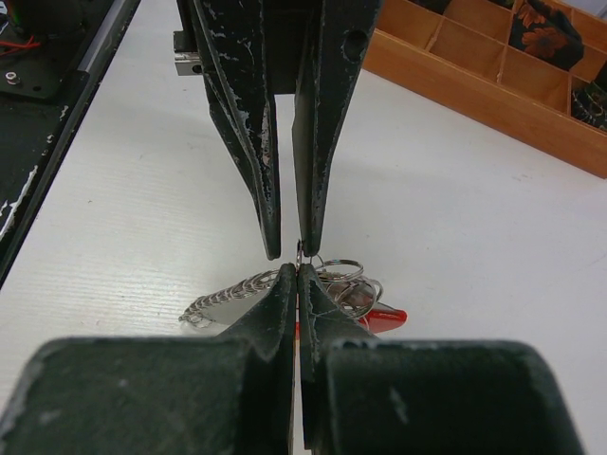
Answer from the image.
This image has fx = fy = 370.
the surface at (x=488, y=167) distance from lens: 0.41 m
sensor-to-surface at (x=393, y=52) distance: 0.41 m
the surface at (x=393, y=52) to the surface at (x=435, y=213) straight line: 0.19 m
3D distance between the surface at (x=528, y=199) and the surface at (x=488, y=167): 0.05 m
the surface at (x=435, y=213) camera distance: 0.36 m
